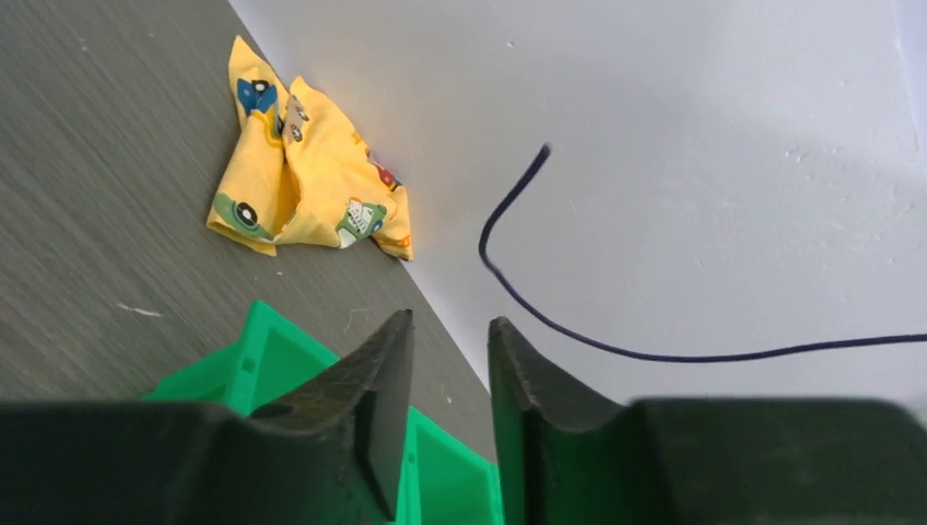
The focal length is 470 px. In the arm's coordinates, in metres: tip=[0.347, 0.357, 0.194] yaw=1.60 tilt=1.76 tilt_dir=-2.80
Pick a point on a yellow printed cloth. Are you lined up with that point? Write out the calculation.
Yellow printed cloth: pixel (288, 175)
Going straight down, the gripper lands at: (92, 506)
Offset right in the picture ≈ -0.041 m (measured in the arm's xy plane; from this camera angle, the point appears right of the landing spot)
Offset up in the picture ≈ 0.267 m
Picture right, in the arm's axes = (cos(yaw), sin(yaw)) = (cos(1.60), sin(1.60)) = (-0.029, 1.000)
Picture up, in the arm's axes = (-sin(yaw), cos(yaw)) = (-1.000, -0.029)
Move = offset right × picture right + offset up × picture up = -0.041 × (-0.029, 1.000) + 0.267 × (-1.000, -0.029) = (-0.266, -0.049) m
Target = tip + move = (0.347, 0.357) + (-0.266, -0.049) = (0.081, 0.308) m
Length of the move = √((-0.266)² + (-0.049)²) = 0.270 m
Lined up (within 0.02 m)? 0.270 ≥ 0.02, so no
